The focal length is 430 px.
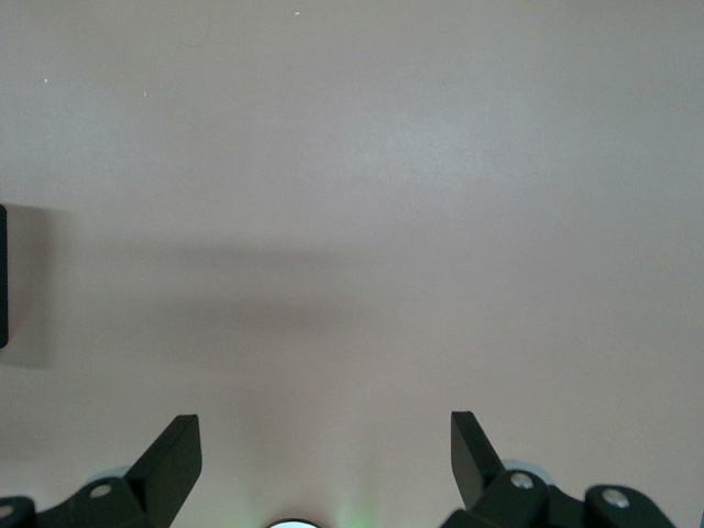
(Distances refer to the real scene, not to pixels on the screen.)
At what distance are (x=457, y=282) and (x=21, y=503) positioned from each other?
0.585m

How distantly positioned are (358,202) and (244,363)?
11.99 inches

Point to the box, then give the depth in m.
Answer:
[2, 275], 0.628 m

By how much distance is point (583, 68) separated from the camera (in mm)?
578

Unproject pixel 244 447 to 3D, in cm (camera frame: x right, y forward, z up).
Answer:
(-17.9, 69.0, -29.6)

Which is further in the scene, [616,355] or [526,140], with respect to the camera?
[616,355]

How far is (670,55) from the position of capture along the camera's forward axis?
573mm

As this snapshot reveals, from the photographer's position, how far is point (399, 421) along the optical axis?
0.678 metres

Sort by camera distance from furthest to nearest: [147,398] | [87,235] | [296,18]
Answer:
[147,398], [87,235], [296,18]

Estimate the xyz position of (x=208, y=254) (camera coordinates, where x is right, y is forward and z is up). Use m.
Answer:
(-0.218, 0.634, 0.016)

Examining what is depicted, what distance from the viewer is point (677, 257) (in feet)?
2.045

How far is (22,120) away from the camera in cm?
60.2

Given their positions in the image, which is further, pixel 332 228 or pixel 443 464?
pixel 443 464

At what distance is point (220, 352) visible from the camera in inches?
26.06

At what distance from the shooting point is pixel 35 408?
68.5cm

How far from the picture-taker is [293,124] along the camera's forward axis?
59.8 centimetres

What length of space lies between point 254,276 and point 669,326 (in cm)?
63.4

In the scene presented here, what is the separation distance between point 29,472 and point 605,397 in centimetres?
95.1
